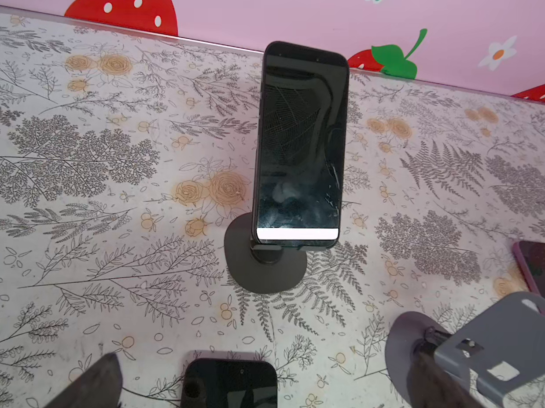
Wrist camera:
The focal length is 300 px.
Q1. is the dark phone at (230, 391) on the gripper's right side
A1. nope

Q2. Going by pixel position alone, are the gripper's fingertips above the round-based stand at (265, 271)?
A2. Nope.

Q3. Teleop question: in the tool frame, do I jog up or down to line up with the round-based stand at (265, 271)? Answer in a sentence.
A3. Move down.

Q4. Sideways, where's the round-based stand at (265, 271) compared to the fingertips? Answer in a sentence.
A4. It's 0.3 cm left.

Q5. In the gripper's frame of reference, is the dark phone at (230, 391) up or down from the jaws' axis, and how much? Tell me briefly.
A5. Should be 13.1 cm down.

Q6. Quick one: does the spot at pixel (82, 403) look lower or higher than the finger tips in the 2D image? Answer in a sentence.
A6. The spot at pixel (82, 403) is lower in the 2D image.

